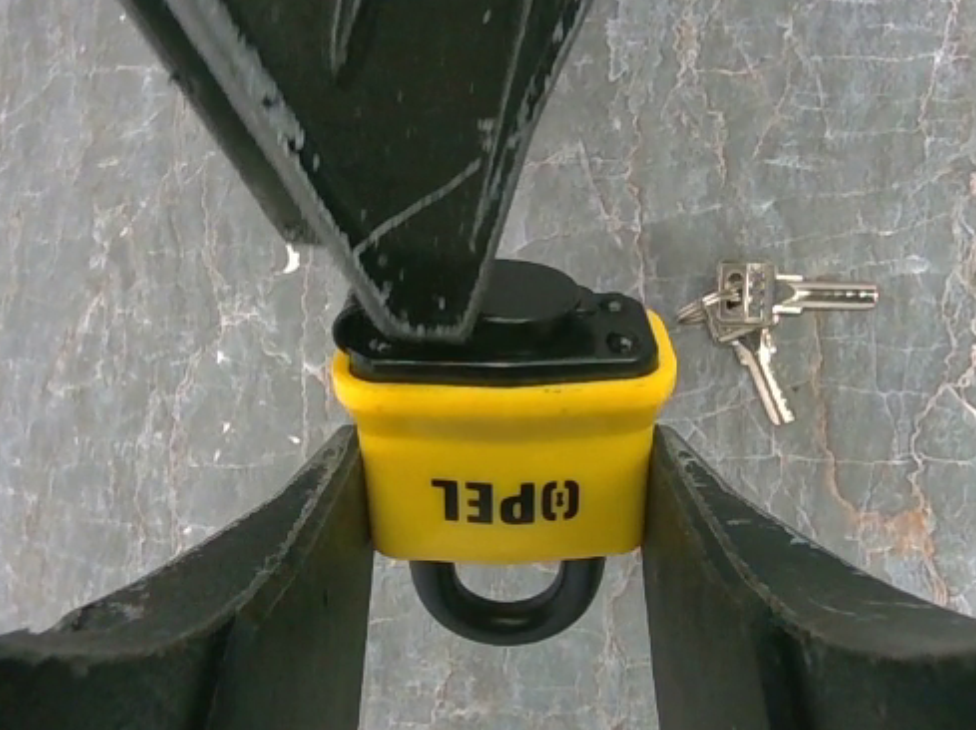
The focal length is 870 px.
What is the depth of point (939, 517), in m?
0.207
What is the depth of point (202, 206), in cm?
33.2
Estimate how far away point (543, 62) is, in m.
0.100
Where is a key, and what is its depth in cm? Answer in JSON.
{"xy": [753, 348], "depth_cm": 23.1}
